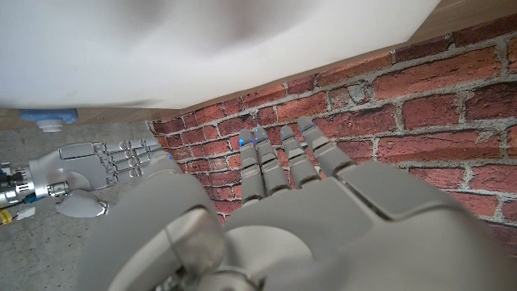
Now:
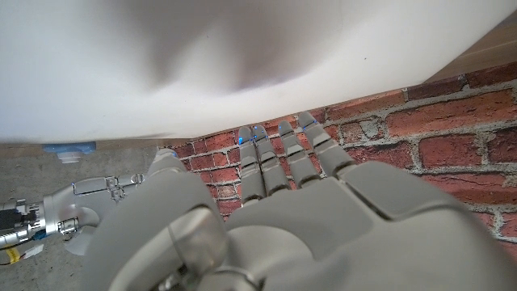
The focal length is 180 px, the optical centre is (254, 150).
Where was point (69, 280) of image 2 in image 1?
[67, 249]
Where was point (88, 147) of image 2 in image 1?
[69, 115]
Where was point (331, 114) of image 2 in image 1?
[320, 80]
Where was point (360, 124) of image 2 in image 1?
[348, 89]
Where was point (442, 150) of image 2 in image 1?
[423, 111]
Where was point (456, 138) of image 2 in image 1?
[437, 98]
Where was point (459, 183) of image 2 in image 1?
[436, 142]
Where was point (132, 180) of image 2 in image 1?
[121, 147]
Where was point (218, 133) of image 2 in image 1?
[208, 105]
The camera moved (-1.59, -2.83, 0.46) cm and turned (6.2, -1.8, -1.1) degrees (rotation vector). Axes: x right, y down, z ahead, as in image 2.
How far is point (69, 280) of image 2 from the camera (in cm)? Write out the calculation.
Same point in image 1: (67, 249)
Lens distortion: small, but non-square pixels can throw off triangulation
Depth ≈ 60.6 cm
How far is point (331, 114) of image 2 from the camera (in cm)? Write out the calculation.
Same point in image 1: (320, 80)
Lens distortion: small, but non-square pixels can throw off triangulation
Depth ≈ 53.2 cm
